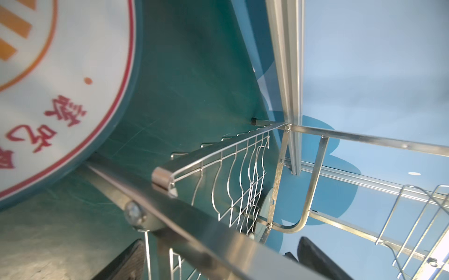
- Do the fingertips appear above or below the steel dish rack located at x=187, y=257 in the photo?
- above
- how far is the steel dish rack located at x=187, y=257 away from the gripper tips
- 3.0 centimeters
